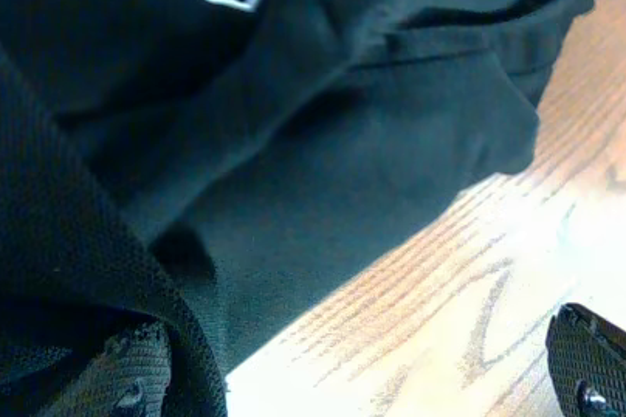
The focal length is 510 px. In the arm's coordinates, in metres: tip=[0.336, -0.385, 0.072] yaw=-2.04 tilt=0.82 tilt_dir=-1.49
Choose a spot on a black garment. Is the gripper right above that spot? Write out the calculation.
Black garment: pixel (197, 101)
Going straight down, the gripper lands at: (238, 276)
Gap right in the image ~ -0.009 m
Gap up in the image ~ 0.045 m
Image right, in the arm's axes = (cos(yaw), sin(yaw)) = (cos(-2.04), sin(-2.04)) = (-0.452, -0.892)
Image up, in the arm's axes = (-sin(yaw), cos(yaw)) = (0.892, -0.452)
Move = gap right * image right + gap up * image up = -0.009 * (-0.452, -0.892) + 0.045 * (0.892, -0.452) = (0.044, -0.012) m
New position = tip + move = (0.336, -0.385) + (0.044, -0.012) = (0.380, -0.397) m
Length of the move = sqrt(0.044**2 + (-0.012)**2) = 0.046 m
Lined up (within 0.02 m)? 0.046 >= 0.02, so no
